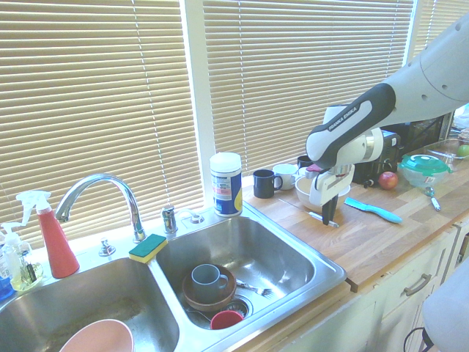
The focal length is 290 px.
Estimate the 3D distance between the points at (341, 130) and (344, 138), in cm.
1.5
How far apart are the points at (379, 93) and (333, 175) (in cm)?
31.7
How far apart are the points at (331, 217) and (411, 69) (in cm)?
49.5
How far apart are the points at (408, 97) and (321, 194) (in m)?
0.34
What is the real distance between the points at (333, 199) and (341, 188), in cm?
4.0
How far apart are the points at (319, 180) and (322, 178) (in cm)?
1.3
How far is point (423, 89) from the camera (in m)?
0.45
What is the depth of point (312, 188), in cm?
75.7
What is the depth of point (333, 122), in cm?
59.3
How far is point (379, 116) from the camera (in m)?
0.50
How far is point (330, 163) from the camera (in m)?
0.64
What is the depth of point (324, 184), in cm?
74.8
